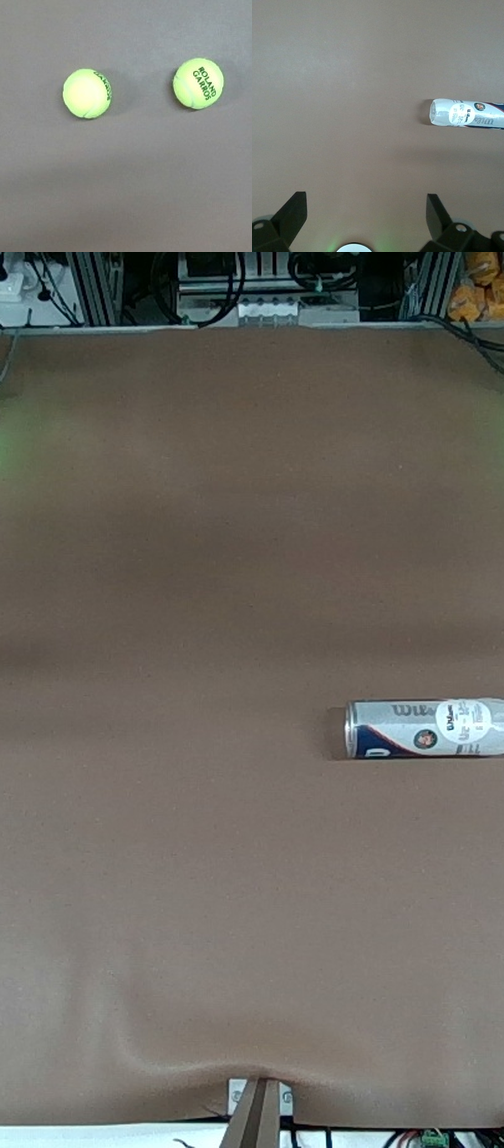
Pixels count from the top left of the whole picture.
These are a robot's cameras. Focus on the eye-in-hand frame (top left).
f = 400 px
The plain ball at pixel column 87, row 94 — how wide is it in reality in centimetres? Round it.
That'd be about 7 cm.
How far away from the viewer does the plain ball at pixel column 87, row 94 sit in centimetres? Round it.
It's roughly 53 cm from the lens.
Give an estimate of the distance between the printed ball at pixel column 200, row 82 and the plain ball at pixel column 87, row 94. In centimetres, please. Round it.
About 15 cm.
